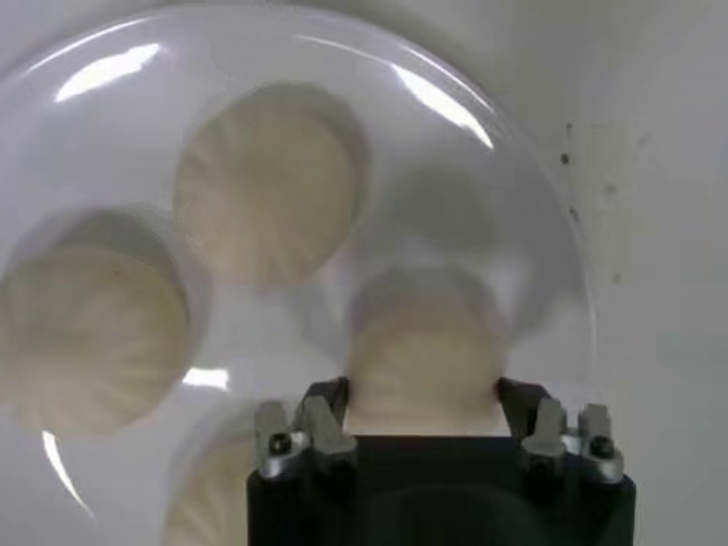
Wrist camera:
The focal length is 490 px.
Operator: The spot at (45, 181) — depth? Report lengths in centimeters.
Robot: About 21.8 cm.
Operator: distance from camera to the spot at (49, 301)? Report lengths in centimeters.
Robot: That's 21.5 cm.
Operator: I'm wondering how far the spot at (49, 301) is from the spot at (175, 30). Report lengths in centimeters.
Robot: About 12.6 cm.
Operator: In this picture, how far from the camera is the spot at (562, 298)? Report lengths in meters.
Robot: The depth is 0.248 m.
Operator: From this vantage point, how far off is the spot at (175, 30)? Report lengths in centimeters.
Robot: The spot at (175, 30) sits about 20.9 cm away.
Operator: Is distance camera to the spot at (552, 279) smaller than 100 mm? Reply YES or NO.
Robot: NO
